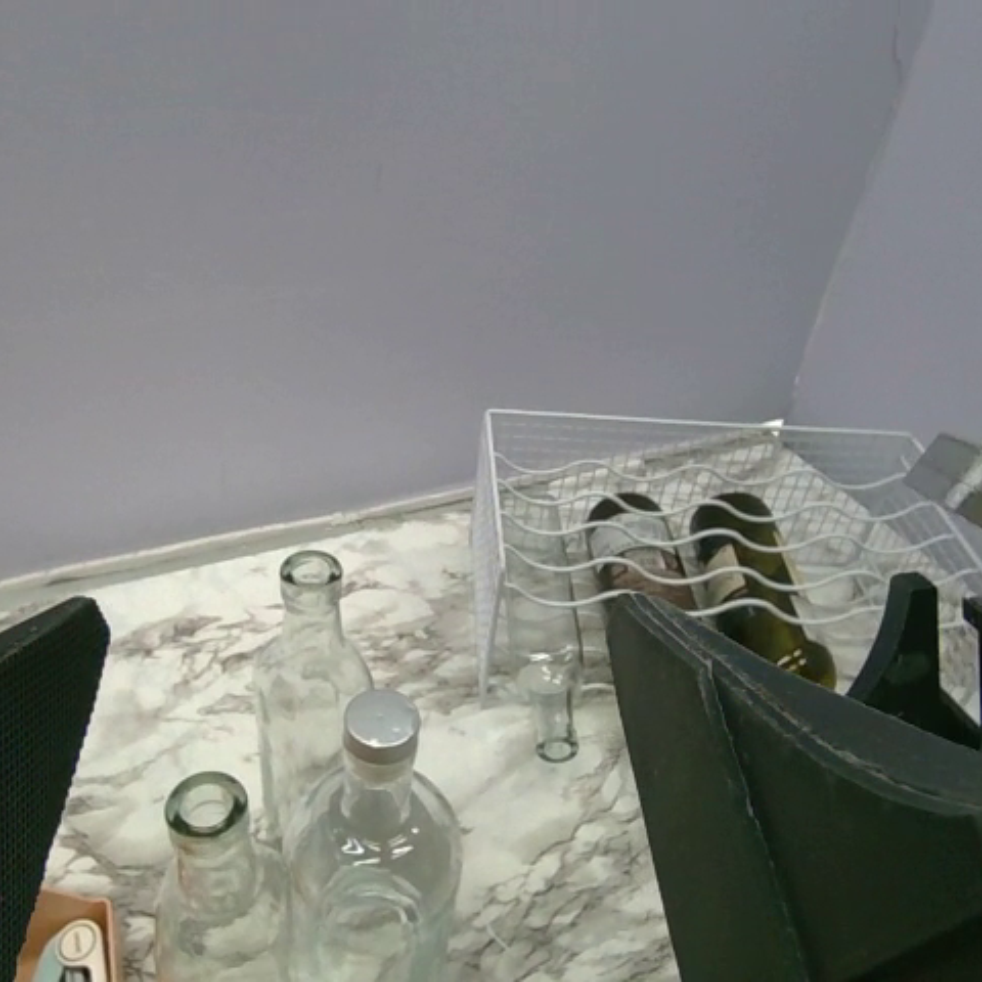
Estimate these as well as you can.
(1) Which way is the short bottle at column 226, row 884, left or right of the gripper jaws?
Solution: left
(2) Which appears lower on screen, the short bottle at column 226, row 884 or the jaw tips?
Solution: the short bottle at column 226, row 884
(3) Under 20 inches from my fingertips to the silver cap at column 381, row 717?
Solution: yes
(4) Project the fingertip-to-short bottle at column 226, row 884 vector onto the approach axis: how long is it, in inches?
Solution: 0.8
